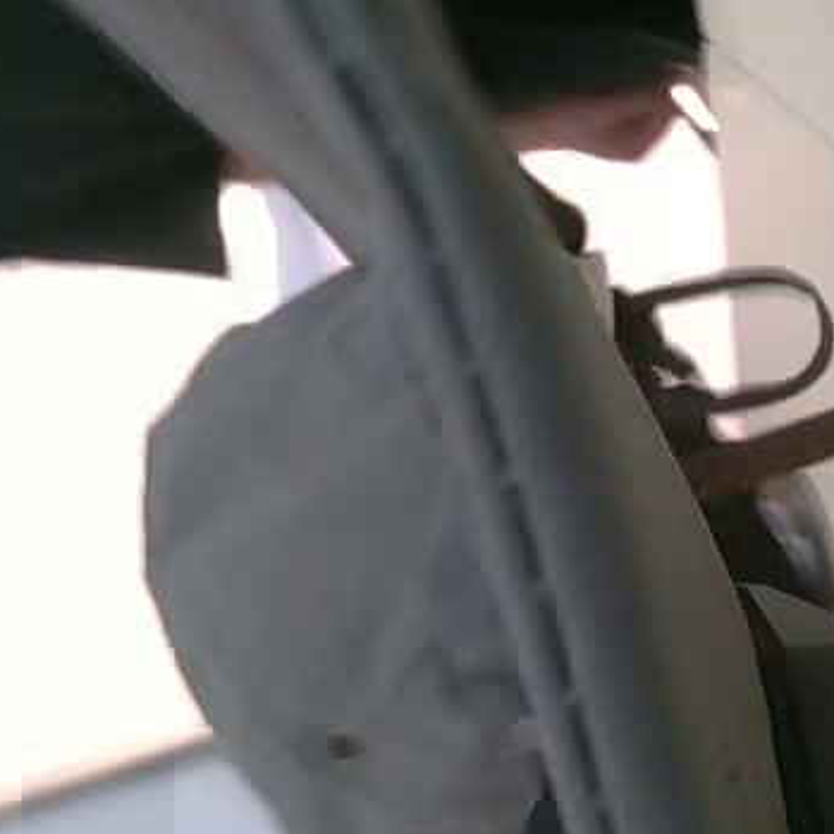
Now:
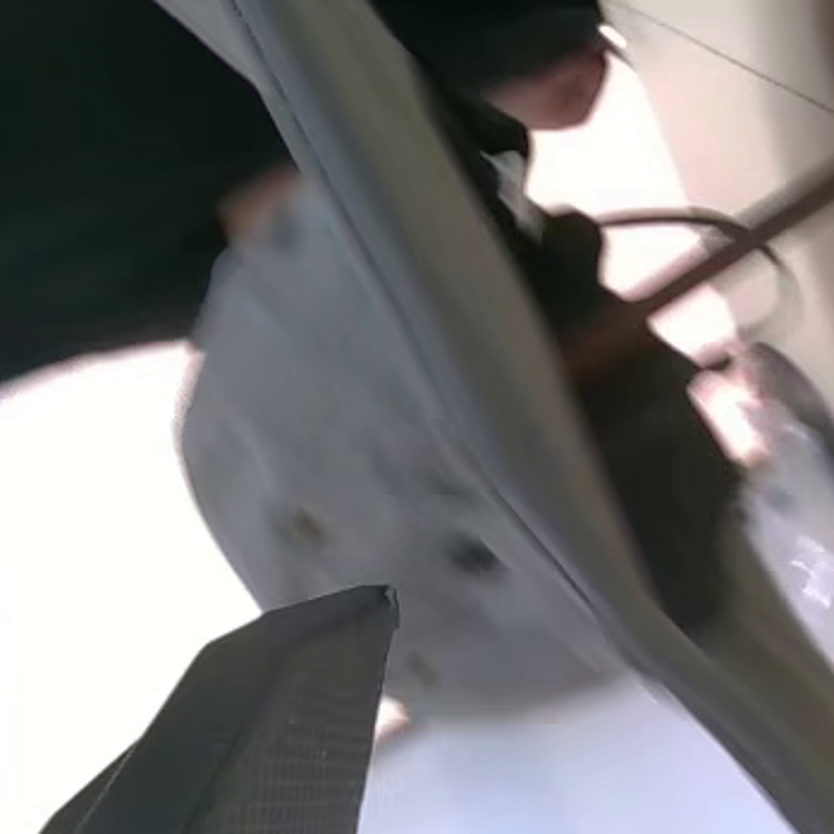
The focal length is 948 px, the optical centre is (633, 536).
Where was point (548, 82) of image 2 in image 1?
[610, 108]
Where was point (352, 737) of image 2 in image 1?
on the gripper
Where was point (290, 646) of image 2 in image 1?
on the gripper
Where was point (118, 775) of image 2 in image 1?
on the gripper
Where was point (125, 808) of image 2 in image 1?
on the gripper
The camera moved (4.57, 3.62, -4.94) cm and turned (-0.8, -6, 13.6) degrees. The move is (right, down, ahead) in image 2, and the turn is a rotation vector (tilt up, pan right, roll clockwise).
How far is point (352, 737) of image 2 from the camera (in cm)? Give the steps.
Same point in image 1: it moves with the camera, so can't triangulate
Depth by eye ≈ 9.1 cm
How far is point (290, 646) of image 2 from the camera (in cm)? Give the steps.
Same point in image 1: it moves with the camera, so can't triangulate
Depth by eye ≈ 7.9 cm
